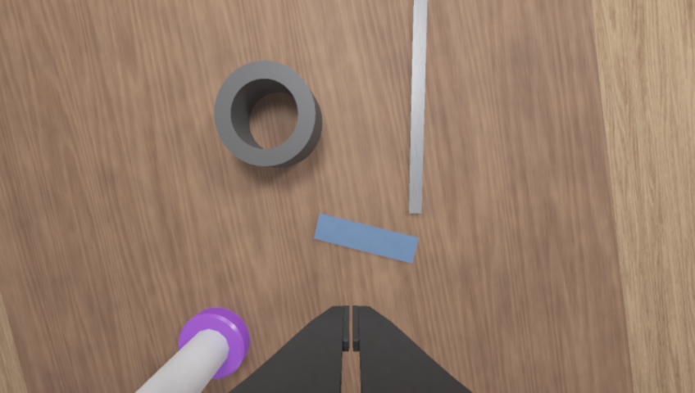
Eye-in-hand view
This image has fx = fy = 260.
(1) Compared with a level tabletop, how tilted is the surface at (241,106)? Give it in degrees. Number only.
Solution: 90
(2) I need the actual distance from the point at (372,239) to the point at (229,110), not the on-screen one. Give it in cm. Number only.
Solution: 22.5
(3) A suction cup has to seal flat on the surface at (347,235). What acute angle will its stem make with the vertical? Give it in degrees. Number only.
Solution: 0
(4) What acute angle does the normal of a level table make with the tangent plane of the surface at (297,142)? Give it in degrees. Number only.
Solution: 90
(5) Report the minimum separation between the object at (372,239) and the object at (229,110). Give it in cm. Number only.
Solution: 7.0
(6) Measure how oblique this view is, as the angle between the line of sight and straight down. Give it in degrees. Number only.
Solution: 6
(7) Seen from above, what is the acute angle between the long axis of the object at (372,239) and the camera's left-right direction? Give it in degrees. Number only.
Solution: 13
